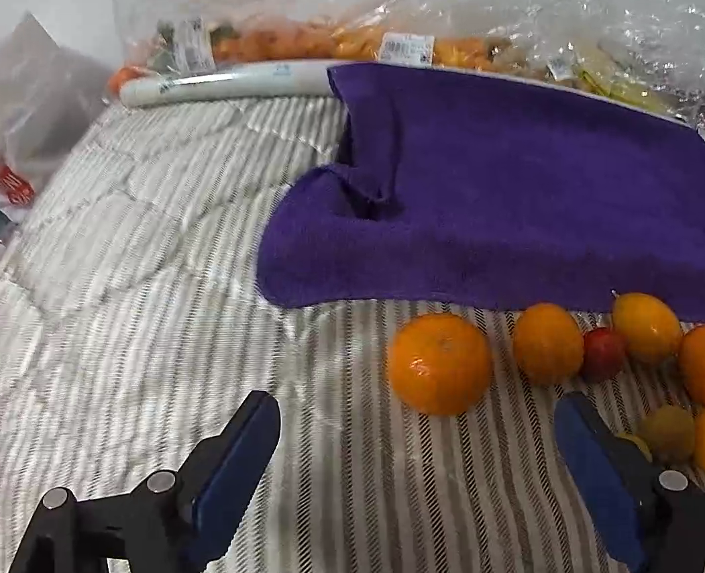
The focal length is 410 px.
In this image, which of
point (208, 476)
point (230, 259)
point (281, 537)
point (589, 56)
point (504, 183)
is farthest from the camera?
point (589, 56)

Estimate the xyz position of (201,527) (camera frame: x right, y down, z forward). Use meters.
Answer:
(-0.031, 0.046, 0.066)

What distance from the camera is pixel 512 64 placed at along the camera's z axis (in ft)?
1.122

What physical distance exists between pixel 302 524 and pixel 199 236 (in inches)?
6.58

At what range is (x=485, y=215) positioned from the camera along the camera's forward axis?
0.231 m

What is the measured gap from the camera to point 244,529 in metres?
0.132

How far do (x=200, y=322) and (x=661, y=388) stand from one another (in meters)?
0.232

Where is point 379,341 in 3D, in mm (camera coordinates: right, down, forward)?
(12, 25, 185)

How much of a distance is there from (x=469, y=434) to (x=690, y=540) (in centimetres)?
11.3

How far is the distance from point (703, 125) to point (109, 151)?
565mm

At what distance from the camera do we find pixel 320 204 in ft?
0.614

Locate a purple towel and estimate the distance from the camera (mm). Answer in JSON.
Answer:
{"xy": [526, 196], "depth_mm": 244}

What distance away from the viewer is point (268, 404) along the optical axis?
0.108 meters

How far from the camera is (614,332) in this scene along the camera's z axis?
15.9 cm

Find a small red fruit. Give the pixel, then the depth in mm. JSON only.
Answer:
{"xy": [602, 355], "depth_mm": 155}

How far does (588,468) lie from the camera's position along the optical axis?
3.05 inches

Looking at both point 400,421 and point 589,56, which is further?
point 589,56

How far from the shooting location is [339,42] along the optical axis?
0.380 meters

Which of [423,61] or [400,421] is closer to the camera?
[400,421]
